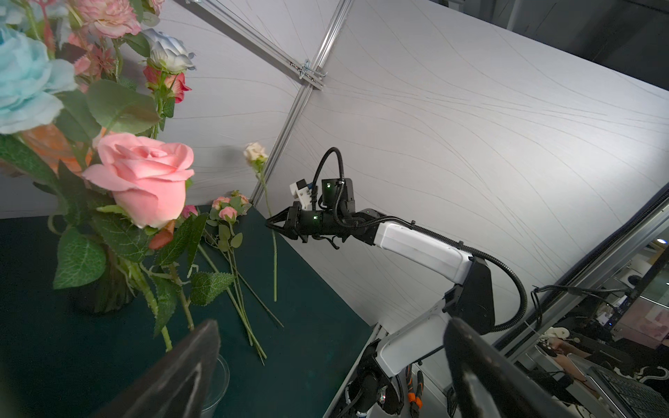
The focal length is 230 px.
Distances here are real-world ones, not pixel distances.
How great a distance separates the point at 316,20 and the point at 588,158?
88.6 centimetres

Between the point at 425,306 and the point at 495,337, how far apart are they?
0.195 m

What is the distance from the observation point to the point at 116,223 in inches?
6.39

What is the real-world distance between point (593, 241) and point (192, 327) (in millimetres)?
891

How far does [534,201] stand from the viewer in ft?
2.050

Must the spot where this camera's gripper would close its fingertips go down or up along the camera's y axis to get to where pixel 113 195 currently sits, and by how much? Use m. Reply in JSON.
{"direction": "up", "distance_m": 0.054}

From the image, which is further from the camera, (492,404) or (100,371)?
(100,371)

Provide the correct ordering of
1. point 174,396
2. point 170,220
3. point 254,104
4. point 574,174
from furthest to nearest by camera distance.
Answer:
point 254,104, point 574,174, point 170,220, point 174,396

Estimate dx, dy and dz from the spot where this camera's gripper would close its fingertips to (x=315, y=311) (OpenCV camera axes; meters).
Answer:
(-0.047, 0.277, 0.650)

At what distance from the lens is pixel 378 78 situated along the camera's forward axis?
2.742ft

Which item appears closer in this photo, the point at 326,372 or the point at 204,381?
the point at 204,381

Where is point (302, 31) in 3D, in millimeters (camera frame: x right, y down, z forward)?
(-94, -551, 817)

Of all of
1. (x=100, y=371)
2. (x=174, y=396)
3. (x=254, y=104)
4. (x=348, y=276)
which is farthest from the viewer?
(x=348, y=276)

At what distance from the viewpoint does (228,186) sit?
0.958 meters

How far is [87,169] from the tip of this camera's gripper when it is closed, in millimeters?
171

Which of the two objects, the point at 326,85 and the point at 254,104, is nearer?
the point at 254,104

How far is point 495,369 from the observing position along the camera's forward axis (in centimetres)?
7.0

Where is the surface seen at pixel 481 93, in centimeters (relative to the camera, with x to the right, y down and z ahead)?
(43.9, -29.2, 68.0)

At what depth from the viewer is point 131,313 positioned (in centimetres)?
47.9

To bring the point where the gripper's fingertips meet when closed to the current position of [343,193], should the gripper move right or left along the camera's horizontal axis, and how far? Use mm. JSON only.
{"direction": "right", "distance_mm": 31}

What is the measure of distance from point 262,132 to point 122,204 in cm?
83.7

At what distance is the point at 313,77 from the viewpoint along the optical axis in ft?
2.929

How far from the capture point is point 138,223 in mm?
163

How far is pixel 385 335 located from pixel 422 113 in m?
0.717

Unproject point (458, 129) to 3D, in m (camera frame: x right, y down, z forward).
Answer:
(0.389, -0.202, 0.711)

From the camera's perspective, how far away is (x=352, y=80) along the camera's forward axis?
0.887m

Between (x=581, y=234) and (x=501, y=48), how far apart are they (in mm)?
504
